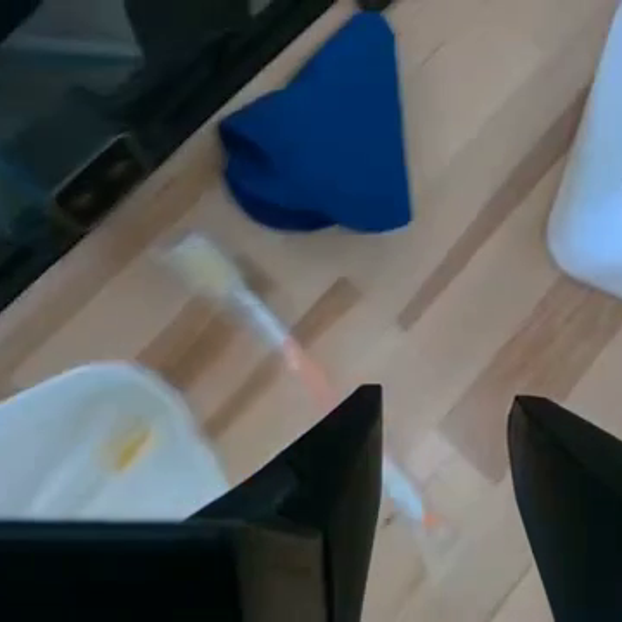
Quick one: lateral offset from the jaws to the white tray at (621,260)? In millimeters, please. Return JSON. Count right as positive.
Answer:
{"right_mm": 90}
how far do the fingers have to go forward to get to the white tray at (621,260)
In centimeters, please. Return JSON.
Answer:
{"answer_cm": 14.6}
